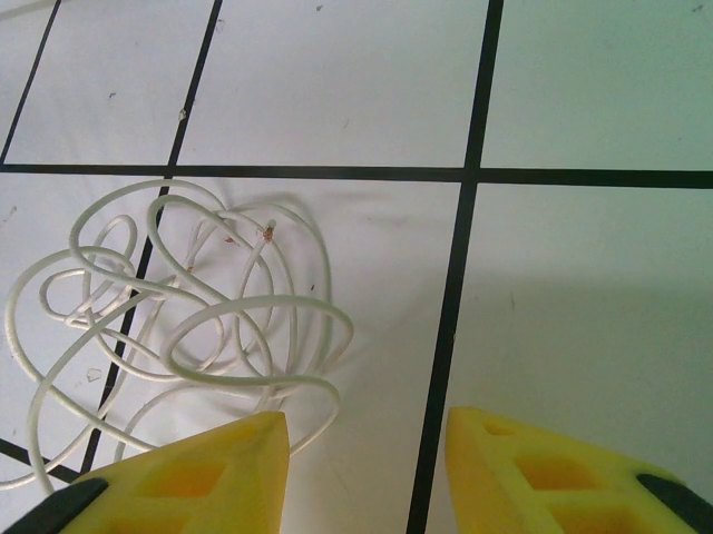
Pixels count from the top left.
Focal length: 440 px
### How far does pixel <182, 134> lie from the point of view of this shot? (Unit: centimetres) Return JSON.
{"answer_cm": 15.0}

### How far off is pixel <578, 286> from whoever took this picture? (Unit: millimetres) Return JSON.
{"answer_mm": 93}

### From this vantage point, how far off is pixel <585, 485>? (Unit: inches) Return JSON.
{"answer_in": 2.6}

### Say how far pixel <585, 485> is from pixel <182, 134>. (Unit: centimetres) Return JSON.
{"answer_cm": 14.9}

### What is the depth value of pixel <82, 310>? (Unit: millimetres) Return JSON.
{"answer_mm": 140}

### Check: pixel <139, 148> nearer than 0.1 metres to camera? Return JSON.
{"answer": false}

